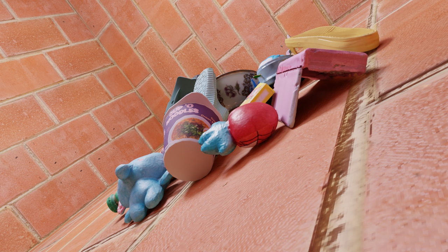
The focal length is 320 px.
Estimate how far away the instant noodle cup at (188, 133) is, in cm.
57.8
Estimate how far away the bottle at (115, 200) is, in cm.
76.0
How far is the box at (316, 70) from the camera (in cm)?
54.7
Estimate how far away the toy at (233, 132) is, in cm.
49.4
